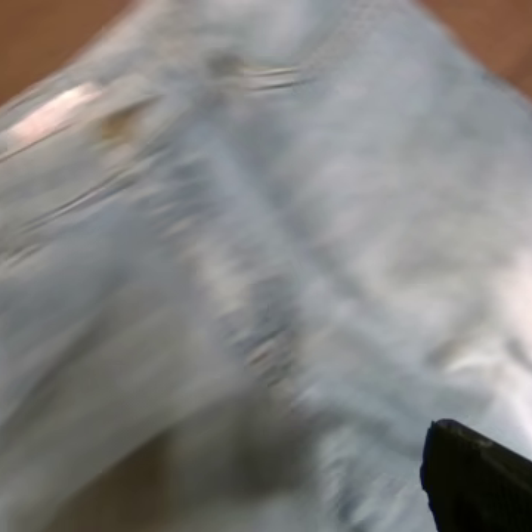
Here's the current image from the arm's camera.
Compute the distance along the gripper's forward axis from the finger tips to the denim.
17 centimeters

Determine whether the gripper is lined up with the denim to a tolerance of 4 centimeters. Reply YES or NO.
NO

